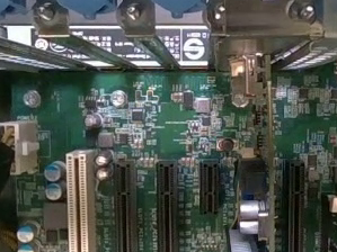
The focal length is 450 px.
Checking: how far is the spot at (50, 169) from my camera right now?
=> 21.8 cm.
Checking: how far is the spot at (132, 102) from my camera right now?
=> 21.8 cm.
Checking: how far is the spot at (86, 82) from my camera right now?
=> 22.0 cm.
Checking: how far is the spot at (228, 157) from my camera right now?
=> 21.5 cm.
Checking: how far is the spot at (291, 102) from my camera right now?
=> 21.2 cm.
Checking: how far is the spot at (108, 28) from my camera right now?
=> 11.4 cm.
